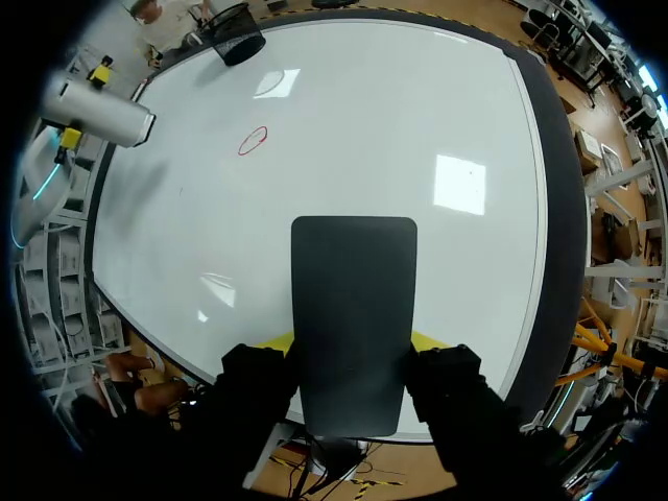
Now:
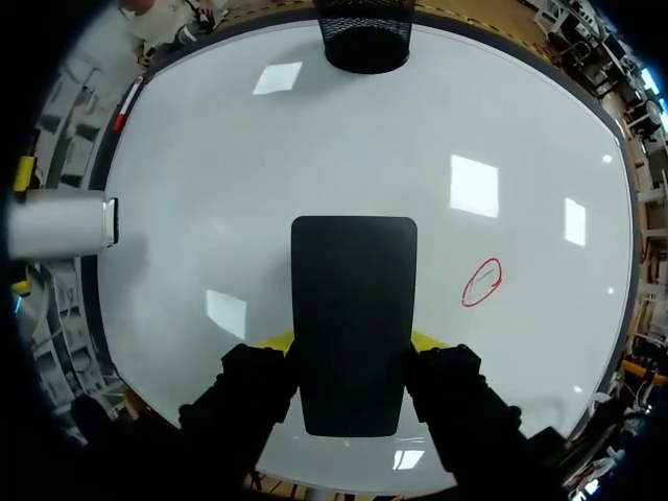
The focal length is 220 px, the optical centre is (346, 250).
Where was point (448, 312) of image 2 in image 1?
[230, 159]
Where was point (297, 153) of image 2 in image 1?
[195, 108]
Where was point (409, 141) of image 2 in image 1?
[236, 88]
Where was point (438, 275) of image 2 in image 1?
[229, 140]
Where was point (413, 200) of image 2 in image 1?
[228, 112]
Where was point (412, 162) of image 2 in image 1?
[234, 97]
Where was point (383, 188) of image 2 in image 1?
[218, 111]
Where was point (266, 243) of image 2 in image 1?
[174, 146]
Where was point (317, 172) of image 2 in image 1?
[199, 113]
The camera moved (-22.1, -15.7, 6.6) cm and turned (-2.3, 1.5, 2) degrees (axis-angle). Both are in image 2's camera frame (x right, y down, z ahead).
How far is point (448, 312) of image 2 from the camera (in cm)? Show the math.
Match in image 1: (230, 159)
Lens distortion: too large to triangulate
Depth by eye ≈ 14.3 cm
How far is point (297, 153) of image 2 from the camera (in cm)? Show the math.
Match in image 1: (195, 108)
Lens distortion: too large to triangulate
Depth by eye ≈ 15.3 cm
